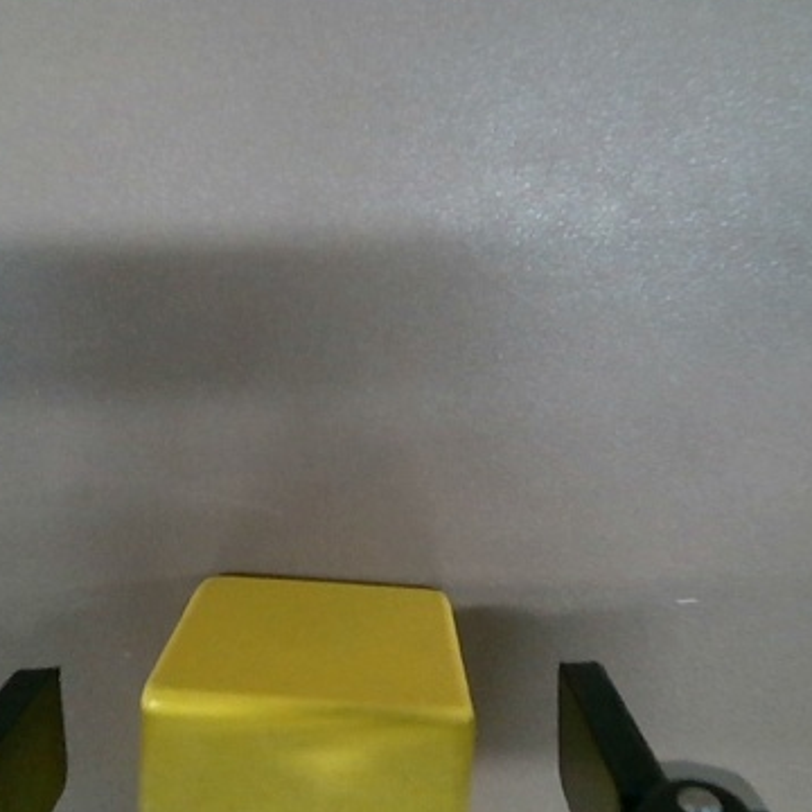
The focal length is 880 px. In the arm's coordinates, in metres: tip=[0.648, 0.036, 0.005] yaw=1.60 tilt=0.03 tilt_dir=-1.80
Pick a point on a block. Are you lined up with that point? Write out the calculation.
Block: pixel (307, 668)
Where the gripper would land: (311, 684)
Error right in the image ≈ 0.001 m
Error up in the image ≈ 0.011 m
Image right, in the arm's axes = (cos(yaw), sin(yaw)) = (cos(1.60), sin(1.60)) = (-0.029, 1.000)
Image up, in the arm's axes = (-sin(yaw), cos(yaw)) = (-1.000, -0.029)
Move = error right × image right + error up × image up = 0.001 × (-0.029, 1.000) + 0.011 × (-1.000, -0.029) = (-0.011, 0.001) m
Goal = tip + move = (0.648, 0.036) + (-0.011, 0.001) = (0.637, 0.037) m
Length of the move = √((-0.011)² + 0.001²) = 0.011 m
Lined up (within 0.02 m)? 0.011 < 0.02, so yes
